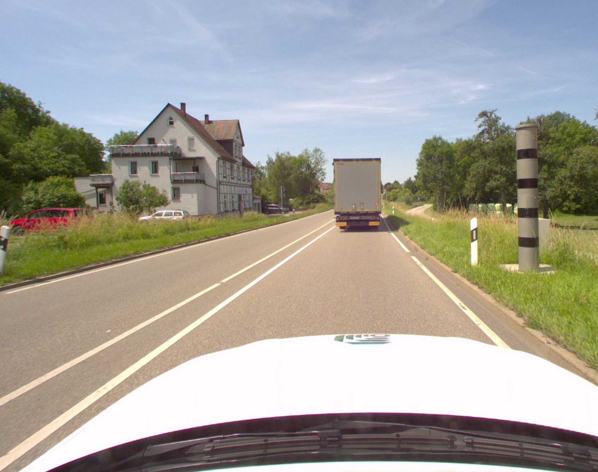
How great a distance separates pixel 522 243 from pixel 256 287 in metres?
5.38

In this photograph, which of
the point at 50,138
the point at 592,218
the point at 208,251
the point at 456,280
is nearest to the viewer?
the point at 456,280

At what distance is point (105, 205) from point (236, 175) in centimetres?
1593

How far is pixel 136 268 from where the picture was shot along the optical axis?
31.9 ft

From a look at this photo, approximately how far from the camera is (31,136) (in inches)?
2912

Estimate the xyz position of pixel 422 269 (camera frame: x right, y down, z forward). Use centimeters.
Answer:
(286, 78, 765)

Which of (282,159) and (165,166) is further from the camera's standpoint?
(282,159)

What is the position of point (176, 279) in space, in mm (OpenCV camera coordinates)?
(-2493, 865, 7962)

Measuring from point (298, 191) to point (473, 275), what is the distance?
7490 centimetres

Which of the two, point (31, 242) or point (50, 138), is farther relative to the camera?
point (50, 138)

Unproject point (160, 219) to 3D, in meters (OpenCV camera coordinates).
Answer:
(-6.13, -0.82, 17.07)

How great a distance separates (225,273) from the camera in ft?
27.3

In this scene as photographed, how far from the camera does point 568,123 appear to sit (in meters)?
52.2

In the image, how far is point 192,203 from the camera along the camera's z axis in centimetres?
4224

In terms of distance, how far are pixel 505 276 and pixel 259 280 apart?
4.68 metres

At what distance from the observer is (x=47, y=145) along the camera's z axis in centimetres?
7054

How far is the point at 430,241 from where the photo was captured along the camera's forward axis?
422 inches

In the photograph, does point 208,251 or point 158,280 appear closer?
point 158,280

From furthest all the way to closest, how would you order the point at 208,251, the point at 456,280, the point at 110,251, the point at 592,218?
the point at 592,218 → the point at 208,251 → the point at 110,251 → the point at 456,280

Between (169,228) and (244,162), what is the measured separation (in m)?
40.2

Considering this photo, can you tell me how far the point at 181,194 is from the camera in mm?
42227

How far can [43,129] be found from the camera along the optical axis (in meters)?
72.4

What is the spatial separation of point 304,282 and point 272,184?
6749 cm
